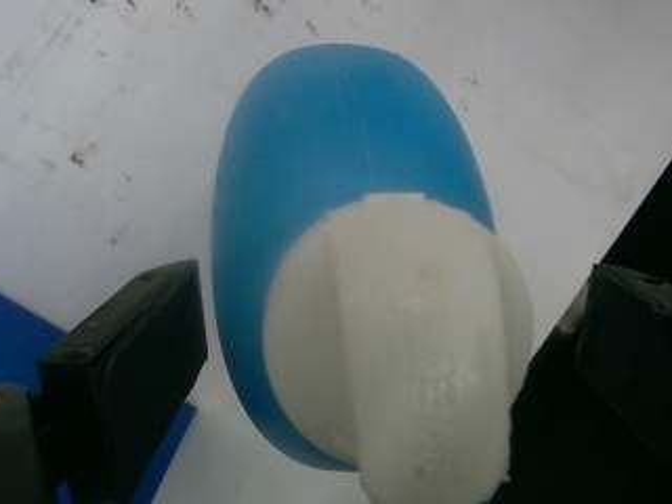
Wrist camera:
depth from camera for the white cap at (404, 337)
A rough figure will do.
Its depth is about 4 centimeters.
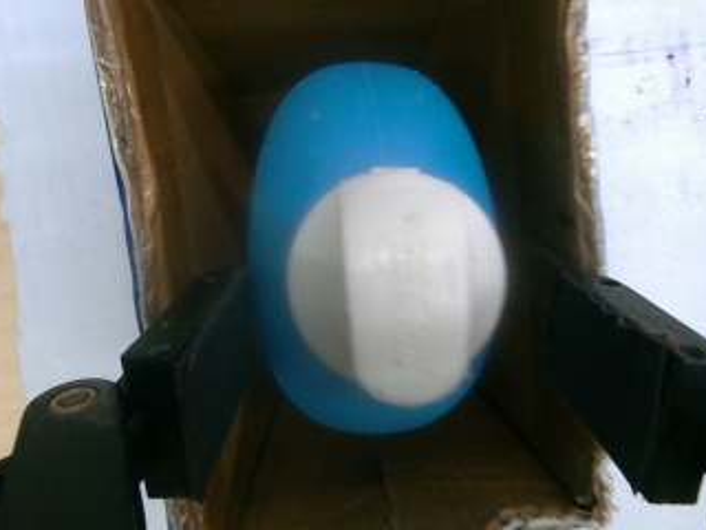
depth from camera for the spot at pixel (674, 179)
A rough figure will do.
Its depth is about 27 centimeters.
